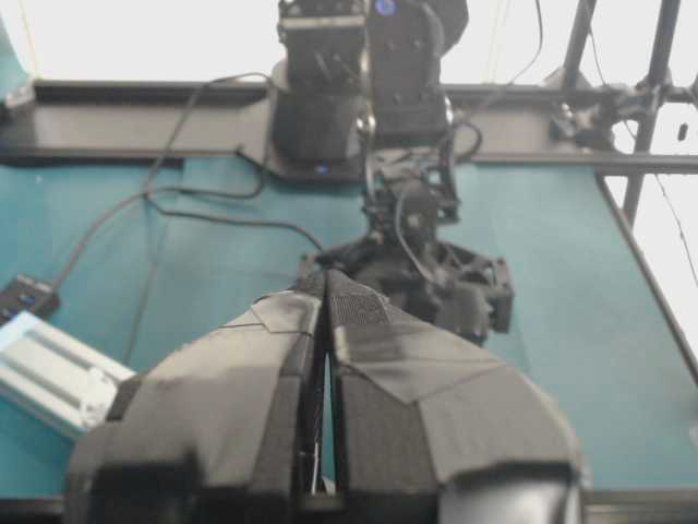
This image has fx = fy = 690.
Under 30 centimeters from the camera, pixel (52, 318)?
no
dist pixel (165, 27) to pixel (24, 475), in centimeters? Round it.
93 centimeters
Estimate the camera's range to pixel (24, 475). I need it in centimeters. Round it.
49 centimeters
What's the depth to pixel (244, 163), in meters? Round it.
0.79 meters
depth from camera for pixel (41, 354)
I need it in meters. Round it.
0.55 meters
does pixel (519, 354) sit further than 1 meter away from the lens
no
